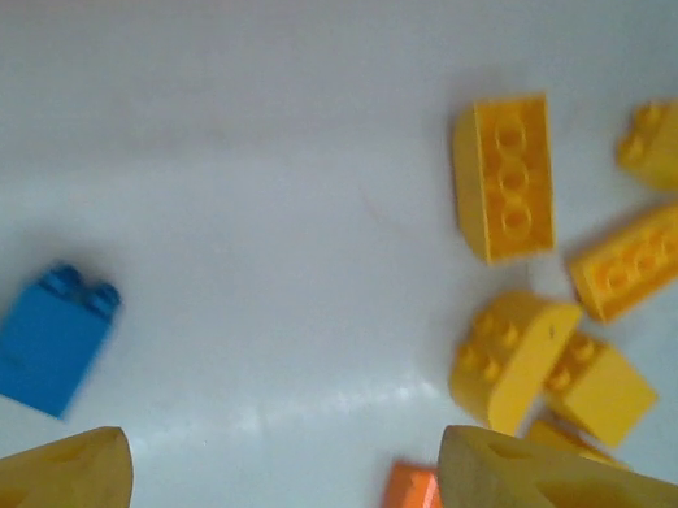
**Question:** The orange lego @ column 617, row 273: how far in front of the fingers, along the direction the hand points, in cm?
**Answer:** 14.1

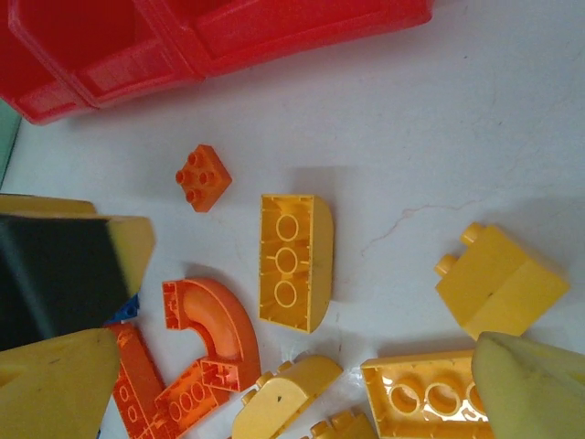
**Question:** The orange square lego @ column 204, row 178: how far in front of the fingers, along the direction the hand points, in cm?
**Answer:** 14.2

